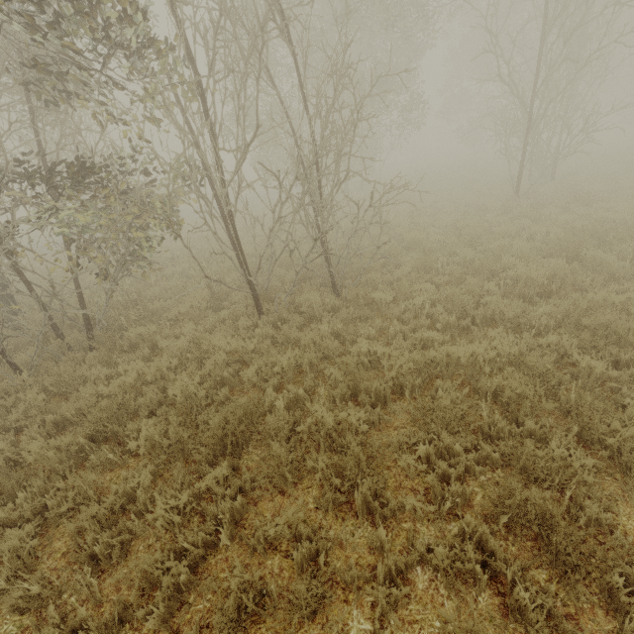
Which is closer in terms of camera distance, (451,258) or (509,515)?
(509,515)

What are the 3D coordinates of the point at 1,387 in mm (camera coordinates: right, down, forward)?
(-5727, 1286, 5754)

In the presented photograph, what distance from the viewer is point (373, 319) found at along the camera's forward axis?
675cm

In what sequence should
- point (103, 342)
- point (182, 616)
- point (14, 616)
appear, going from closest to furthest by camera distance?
point (182, 616)
point (14, 616)
point (103, 342)

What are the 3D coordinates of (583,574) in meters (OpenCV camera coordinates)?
(2.10, 2.02, 2.49)

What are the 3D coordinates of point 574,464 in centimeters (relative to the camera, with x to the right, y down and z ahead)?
(254, 145, 313)

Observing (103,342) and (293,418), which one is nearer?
(293,418)

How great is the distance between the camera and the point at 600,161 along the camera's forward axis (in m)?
18.5

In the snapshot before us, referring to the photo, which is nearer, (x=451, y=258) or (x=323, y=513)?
(x=323, y=513)

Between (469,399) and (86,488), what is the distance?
16.8ft

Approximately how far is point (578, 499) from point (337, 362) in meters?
3.37

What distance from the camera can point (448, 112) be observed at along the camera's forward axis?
2981 cm

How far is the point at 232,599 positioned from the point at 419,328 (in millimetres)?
4821

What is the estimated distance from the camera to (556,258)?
7.58m

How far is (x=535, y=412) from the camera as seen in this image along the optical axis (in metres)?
3.93

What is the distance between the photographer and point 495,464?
363cm

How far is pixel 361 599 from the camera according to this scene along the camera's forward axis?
2.79 meters

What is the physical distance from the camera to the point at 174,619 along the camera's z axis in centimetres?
285

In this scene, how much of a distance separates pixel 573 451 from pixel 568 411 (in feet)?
3.80

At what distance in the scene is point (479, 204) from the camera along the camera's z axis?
533 inches

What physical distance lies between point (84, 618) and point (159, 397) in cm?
286

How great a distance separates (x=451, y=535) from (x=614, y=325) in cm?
400

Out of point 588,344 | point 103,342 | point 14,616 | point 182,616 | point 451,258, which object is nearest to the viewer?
point 182,616
